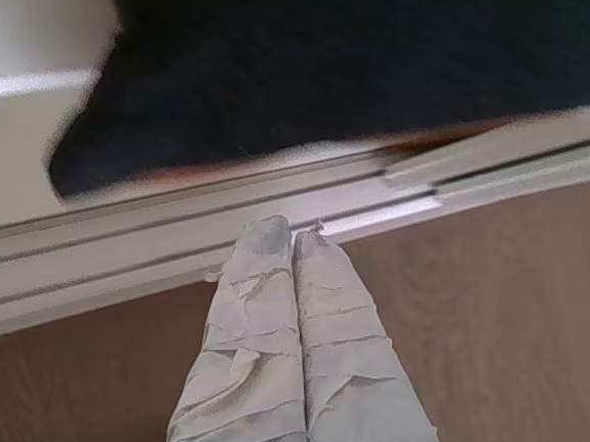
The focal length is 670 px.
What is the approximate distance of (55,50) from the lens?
0.753ft

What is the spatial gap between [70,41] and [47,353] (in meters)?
0.53

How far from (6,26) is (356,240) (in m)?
0.69

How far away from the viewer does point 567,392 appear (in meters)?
1.09

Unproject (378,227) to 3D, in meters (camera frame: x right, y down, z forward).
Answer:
(0.105, 0.010, 0.890)

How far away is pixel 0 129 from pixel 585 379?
96.6 cm

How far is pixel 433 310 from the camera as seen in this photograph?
3.073 ft

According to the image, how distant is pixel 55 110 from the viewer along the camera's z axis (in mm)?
645

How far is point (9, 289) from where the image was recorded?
2.013 feet

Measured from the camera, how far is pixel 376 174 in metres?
0.90

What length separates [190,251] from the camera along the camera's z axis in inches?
27.99

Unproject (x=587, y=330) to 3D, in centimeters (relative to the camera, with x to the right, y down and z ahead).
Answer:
(46.9, 18.0, 112.2)

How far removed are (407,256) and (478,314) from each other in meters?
0.16

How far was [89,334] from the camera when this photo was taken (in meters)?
0.70

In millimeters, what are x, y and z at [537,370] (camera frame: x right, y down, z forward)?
(369, 232, 1054)

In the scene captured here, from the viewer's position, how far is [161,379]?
0.74 m

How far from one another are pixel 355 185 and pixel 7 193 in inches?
17.67
